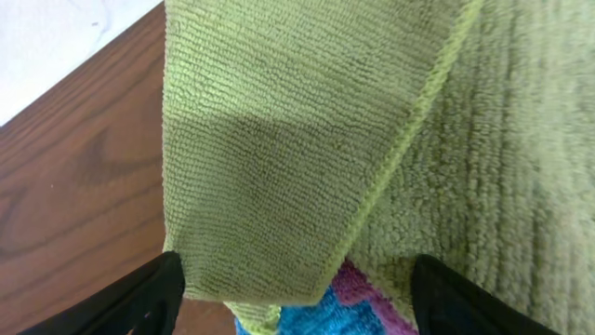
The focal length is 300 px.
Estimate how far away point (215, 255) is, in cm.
9.5
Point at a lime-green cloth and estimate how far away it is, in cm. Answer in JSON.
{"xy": [378, 121], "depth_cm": 8.6}
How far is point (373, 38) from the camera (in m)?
0.087
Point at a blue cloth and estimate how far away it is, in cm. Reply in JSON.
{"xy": [325, 319], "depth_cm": 11.6}
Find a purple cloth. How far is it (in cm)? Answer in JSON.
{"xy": [354, 291], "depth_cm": 10.0}
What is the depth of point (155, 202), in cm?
17.5
